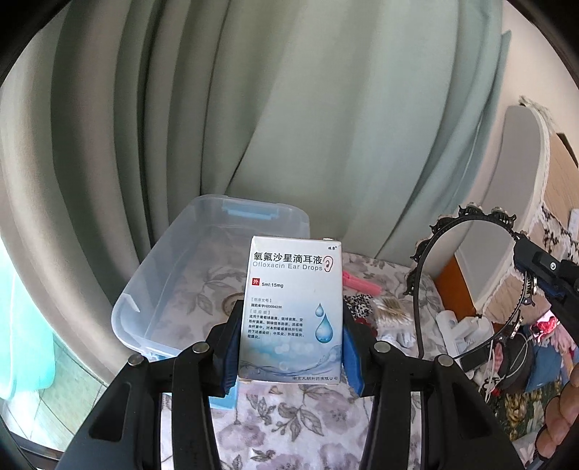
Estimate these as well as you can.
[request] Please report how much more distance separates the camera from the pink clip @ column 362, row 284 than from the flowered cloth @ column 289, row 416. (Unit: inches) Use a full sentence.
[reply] Relative to the flowered cloth @ column 289, row 416, the pink clip @ column 362, row 284 is further back by 8.6 inches.
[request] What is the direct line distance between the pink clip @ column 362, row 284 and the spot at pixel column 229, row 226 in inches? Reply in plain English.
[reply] Straight-line distance, the pink clip @ column 362, row 284 to the spot at pixel column 229, row 226: 12.2 inches.
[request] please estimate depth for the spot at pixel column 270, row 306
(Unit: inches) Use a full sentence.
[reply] Seen from the camera, the spot at pixel column 270, row 306 lies at a depth of 3.9 inches.
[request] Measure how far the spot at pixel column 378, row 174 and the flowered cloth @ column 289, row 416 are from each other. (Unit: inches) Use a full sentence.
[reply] The straight-line distance between the spot at pixel column 378, row 174 and the flowered cloth @ column 289, row 416 is 18.1 inches.
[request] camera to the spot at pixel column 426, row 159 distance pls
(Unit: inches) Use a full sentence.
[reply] From the viewpoint of this photo, the spot at pixel column 426, row 159 is 14.2 inches away.
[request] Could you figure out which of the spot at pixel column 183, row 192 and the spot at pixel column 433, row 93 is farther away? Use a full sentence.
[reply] Looking at the spot at pixel column 183, row 192 and the spot at pixel column 433, row 93, the one further back is the spot at pixel column 183, row 192.
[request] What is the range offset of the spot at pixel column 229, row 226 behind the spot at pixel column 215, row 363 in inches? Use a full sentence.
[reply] The spot at pixel column 229, row 226 is farther from the camera than the spot at pixel column 215, row 363 by 13.5 inches.
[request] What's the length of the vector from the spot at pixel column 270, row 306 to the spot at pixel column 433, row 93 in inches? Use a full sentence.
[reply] The 3D distance between the spot at pixel column 270, row 306 and the spot at pixel column 433, row 93 comes to 17.6 inches.
